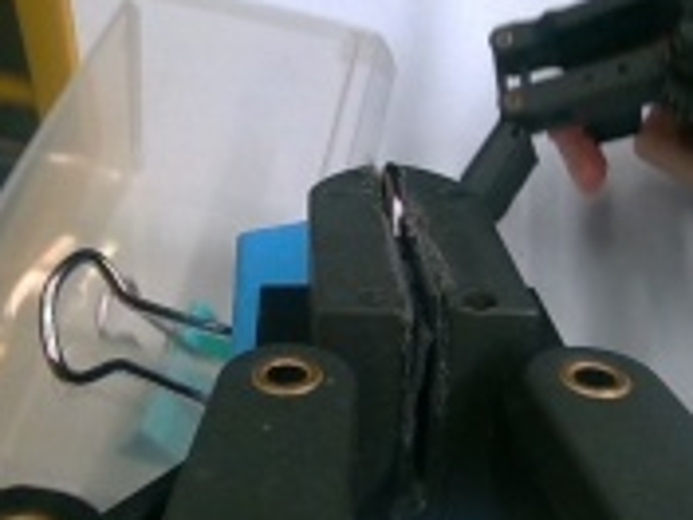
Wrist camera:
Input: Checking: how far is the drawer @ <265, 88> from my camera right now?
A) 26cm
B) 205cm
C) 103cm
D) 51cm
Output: A) 26cm
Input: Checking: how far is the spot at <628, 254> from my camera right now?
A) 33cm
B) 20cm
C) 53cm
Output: A) 33cm
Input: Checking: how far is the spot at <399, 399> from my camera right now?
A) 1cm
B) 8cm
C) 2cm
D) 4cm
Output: B) 8cm
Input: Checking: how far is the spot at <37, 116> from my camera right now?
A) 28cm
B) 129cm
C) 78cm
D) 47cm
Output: A) 28cm
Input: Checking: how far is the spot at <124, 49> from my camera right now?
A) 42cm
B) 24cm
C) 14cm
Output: B) 24cm
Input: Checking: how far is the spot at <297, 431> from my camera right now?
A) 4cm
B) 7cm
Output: B) 7cm
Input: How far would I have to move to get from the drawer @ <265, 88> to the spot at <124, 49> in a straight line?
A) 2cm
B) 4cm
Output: B) 4cm
